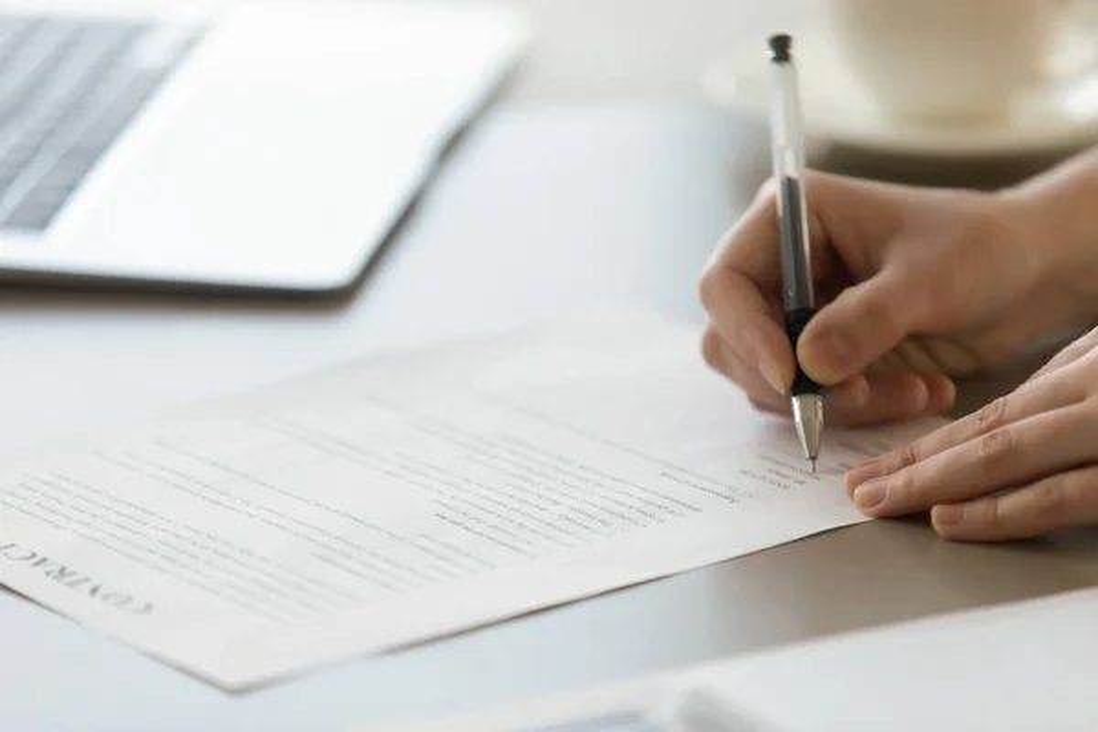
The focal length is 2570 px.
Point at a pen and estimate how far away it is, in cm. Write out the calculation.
Pixel: (795, 238)
Edges: (780, 33), (813, 469)
Apparent size = sqrt((813 - 780)**2 + (469 - 33)**2) = 437 px
Real size ~ 13.8 cm
Distance = focal length * real size / apparent size = 2570 * 13.8 / 437 = 81.2 cm
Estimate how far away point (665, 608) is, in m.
0.716
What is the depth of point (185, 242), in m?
0.943
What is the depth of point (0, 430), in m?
0.829
